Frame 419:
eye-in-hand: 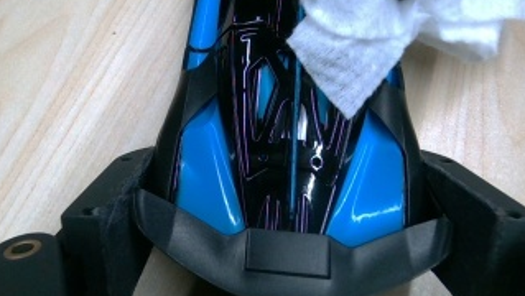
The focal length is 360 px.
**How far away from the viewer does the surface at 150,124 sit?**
12 cm

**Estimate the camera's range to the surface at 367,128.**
8 cm

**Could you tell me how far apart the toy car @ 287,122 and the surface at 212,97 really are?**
2 cm

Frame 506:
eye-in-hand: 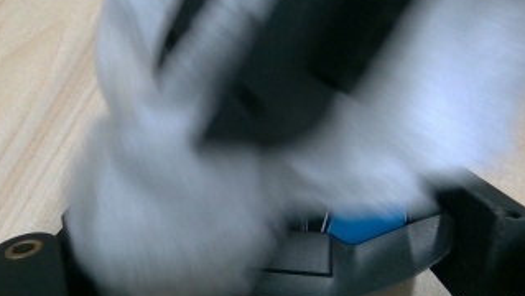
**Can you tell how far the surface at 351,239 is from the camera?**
7 cm

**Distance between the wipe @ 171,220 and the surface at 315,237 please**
3 cm

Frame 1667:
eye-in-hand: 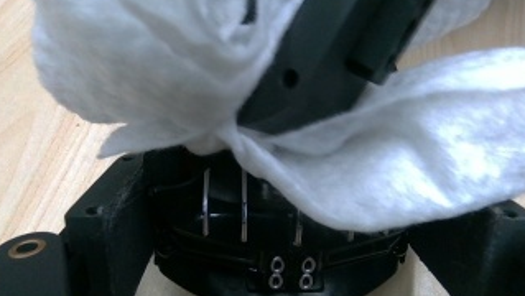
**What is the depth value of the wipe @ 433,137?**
6 cm

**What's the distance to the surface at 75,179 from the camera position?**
12 cm

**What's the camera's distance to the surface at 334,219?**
6 cm

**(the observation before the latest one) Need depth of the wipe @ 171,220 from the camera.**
5 cm

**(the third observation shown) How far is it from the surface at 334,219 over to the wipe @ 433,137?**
2 cm

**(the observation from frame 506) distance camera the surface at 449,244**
7 cm

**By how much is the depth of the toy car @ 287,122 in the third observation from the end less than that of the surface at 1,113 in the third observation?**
6 cm

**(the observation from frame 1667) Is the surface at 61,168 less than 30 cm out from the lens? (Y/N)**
Y

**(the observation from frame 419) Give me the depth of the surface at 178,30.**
13 cm

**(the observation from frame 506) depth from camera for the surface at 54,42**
13 cm

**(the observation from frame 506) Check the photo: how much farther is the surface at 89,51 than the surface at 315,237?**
6 cm

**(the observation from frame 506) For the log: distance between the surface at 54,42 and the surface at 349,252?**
13 cm

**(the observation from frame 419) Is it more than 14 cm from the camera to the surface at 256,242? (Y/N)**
N

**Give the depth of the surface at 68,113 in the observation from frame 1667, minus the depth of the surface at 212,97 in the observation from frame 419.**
6 cm

